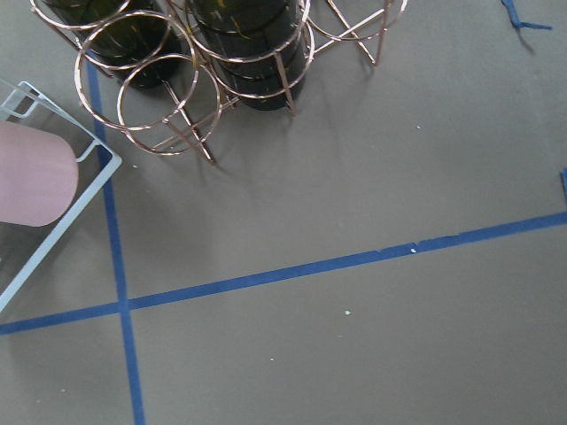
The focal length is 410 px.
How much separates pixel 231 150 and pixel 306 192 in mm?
81

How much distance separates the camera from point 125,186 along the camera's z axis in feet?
1.264

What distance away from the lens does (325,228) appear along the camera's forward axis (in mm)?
360

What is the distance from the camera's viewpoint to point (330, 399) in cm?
34.0

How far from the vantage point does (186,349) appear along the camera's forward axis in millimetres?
358

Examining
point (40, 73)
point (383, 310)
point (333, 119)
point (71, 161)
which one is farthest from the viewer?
point (40, 73)

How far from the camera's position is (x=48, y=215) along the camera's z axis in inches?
12.42

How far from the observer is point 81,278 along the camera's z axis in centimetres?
37.8

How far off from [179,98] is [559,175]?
34.4 cm

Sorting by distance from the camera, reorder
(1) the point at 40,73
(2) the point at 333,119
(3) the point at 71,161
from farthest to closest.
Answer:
(1) the point at 40,73
(2) the point at 333,119
(3) the point at 71,161

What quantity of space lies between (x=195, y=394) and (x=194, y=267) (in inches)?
4.25

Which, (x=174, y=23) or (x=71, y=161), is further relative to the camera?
(x=71, y=161)

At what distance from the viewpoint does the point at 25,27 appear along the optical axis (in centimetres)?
42.0

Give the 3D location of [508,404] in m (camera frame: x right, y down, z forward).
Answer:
(0.178, 0.151, 0.325)

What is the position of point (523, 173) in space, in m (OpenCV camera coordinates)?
(0.204, -0.035, 0.349)

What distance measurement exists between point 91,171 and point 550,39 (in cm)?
43.2

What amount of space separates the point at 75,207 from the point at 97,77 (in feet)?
0.432

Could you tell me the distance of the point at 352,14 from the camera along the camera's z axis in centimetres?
38.6

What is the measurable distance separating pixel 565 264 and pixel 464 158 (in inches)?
4.65

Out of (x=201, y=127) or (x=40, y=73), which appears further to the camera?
(x=40, y=73)

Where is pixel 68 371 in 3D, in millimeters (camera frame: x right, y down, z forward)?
(-192, 141, 367)

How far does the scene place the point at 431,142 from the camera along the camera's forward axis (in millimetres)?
361

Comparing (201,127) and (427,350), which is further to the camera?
(201,127)
